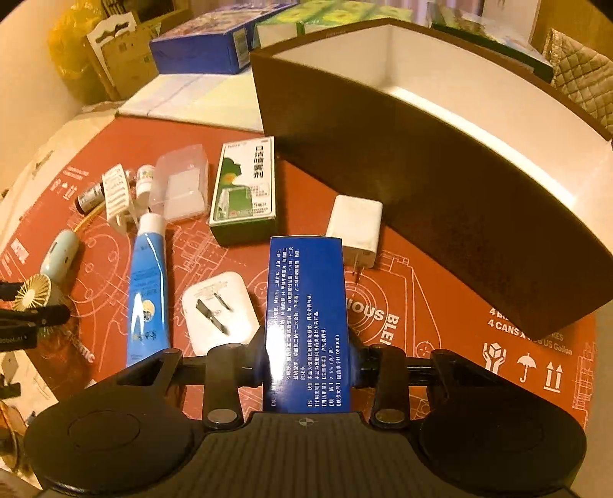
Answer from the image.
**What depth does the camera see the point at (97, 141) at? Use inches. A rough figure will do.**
15 in.

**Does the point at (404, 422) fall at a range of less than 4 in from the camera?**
Yes.

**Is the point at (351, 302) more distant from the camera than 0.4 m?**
No.

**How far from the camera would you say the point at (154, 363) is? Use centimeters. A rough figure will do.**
8 cm.

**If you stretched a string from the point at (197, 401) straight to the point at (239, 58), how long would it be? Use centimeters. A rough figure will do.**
52 cm.

